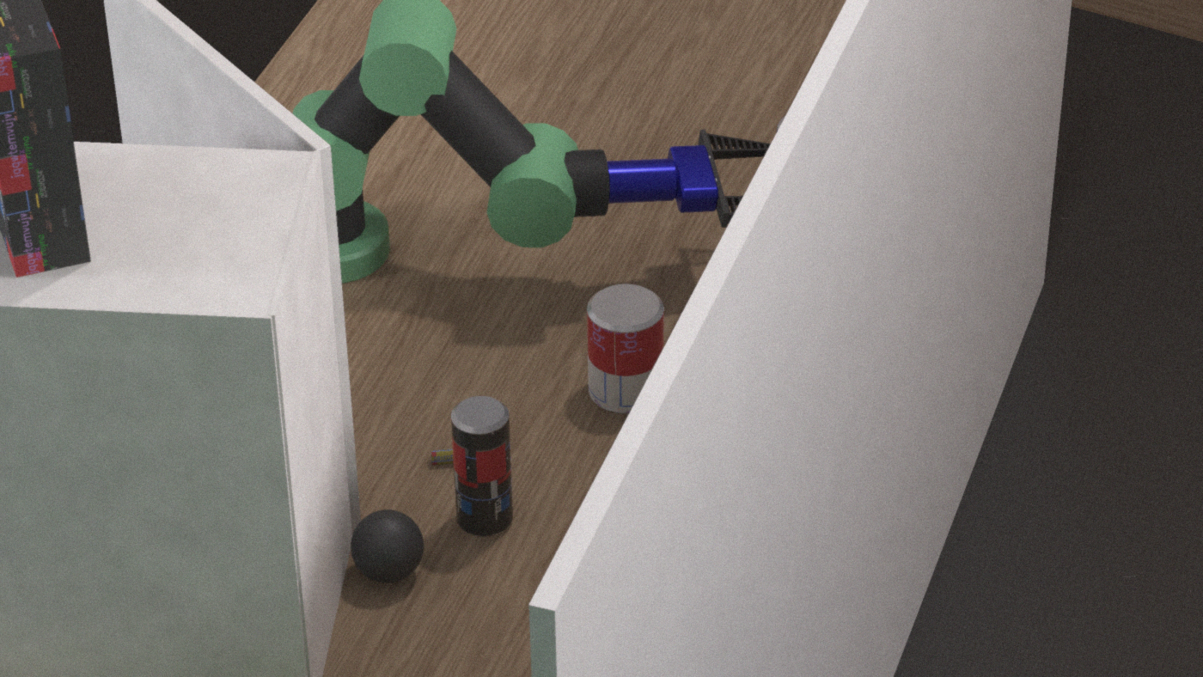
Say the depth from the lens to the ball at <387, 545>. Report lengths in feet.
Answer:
9.1 ft
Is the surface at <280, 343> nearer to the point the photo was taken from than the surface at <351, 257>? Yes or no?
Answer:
Yes
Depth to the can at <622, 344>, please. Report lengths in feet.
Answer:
9.7 ft
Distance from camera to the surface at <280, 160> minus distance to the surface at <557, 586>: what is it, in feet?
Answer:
1.1 ft
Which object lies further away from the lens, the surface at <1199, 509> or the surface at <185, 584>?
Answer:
The surface at <1199, 509>
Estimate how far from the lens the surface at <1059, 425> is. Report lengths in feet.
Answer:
13.7 ft
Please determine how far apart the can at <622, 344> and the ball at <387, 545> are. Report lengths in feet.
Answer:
1.1 ft
